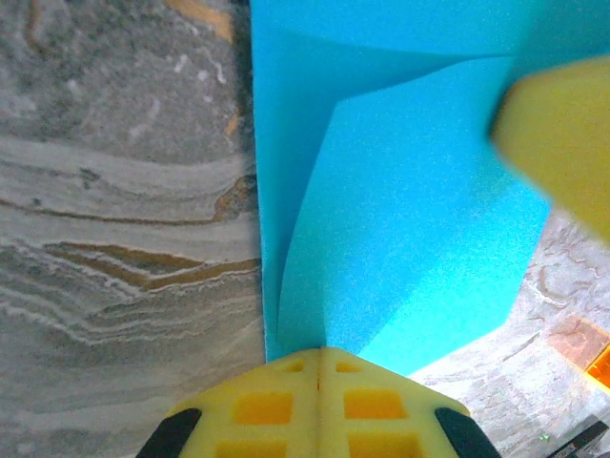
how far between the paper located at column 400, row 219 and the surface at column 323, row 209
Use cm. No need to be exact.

About 2 cm.

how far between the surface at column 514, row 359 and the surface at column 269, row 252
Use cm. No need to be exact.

About 15 cm.

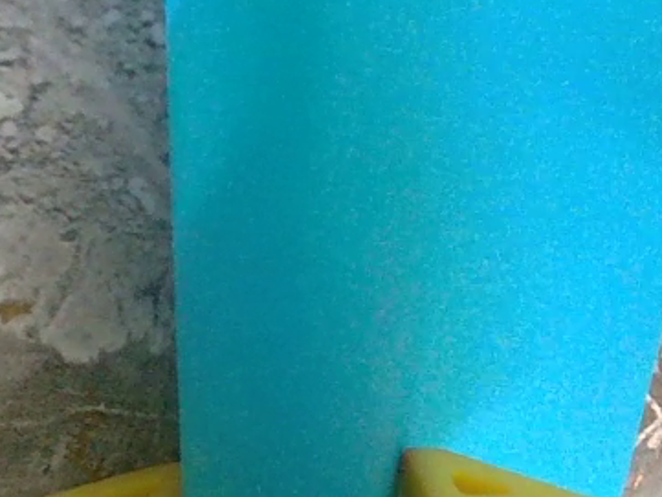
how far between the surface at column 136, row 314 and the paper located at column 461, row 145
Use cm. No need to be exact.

About 4 cm.

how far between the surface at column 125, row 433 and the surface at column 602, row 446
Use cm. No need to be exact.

About 8 cm.

